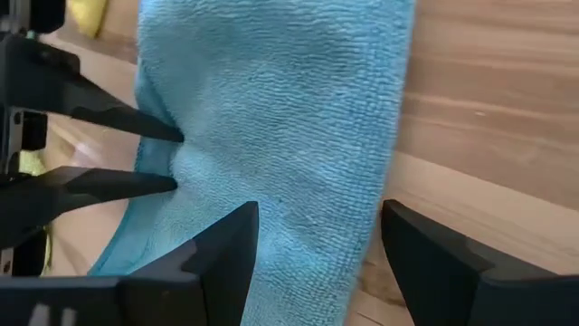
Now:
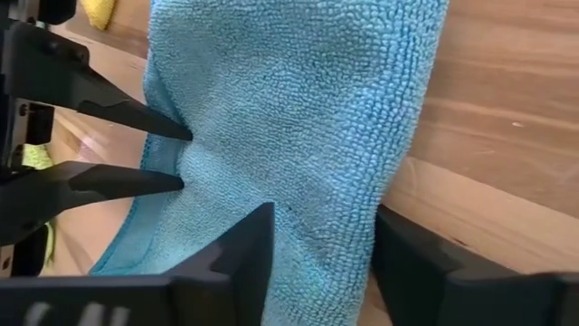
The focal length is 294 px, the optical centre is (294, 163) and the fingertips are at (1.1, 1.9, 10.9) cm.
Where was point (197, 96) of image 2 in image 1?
[187, 99]
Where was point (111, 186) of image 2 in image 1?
[105, 188]
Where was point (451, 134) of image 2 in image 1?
[422, 125]
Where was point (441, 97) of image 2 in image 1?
[412, 91]
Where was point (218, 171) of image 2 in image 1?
[209, 170]
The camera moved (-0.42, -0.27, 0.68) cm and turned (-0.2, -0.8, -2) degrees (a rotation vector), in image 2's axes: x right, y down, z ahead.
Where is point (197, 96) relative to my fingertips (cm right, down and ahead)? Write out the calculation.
Match in image 1: (187, 99)
Lens distortion: small
With the camera's turn undone = (187, 99) rotated by (0.2, 0.8, 2) degrees = (194, 95)
Shift in x = 194 − 197 = -3 px, too small to triangulate
Depth ≈ 14.7 cm
Right of the camera = (x − centre x) × depth / focal length = (197 − 294) × 14.7 / 294 = -4.8 cm
Down from the camera = (y − centre y) × depth / focal length = (96 − 163) × 14.7 / 294 = -3.4 cm
Offset = (right, down, depth) − fingertips = (-4.8, -3.4, 14.7) − (1.1, 1.9, 10.9) = (-5.9, -5.3, 3.8) cm
Between the fingers? no
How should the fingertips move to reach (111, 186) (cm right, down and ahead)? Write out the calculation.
Match in image 1: (105, 188)
Lens distortion: small
With the camera's turn undone = (105, 188) rotated by (0.2, 0.8, 2) degrees = (110, 180)
Shift in y = 180 − 186 = -6 px, too small to triangulate
Depth ≈ 14.8 cm
Right of the camera = (x − centre x) × depth / focal length = (111 − 294) × 14.8 / 294 = -9.2 cm
Down from the camera = (y − centre y) × depth / focal length = (186 − 163) × 14.8 / 294 = 1.2 cm
Offset = (right, down, depth) − fingertips = (-9.2, 1.2, 14.8) − (1.1, 1.9, 10.9) = (-10.3, -0.7, 3.9) cm
Between the fingers? no
